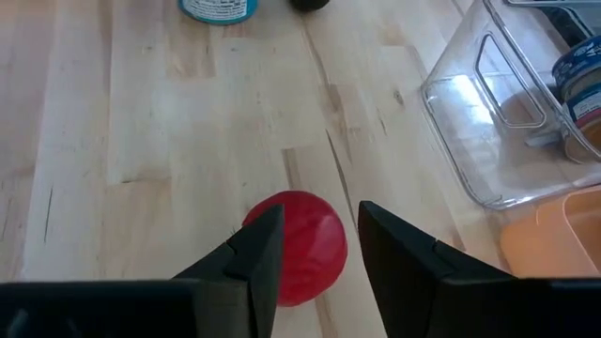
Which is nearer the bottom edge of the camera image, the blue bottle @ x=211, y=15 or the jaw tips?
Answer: the jaw tips
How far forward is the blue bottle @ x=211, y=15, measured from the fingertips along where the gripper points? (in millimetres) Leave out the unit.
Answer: 227
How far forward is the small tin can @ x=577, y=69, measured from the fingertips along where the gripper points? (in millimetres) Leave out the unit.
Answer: 218
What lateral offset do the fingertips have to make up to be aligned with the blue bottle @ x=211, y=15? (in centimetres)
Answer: left: 9.5
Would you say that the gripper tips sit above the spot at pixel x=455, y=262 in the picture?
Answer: yes
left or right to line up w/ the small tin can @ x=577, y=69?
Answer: right
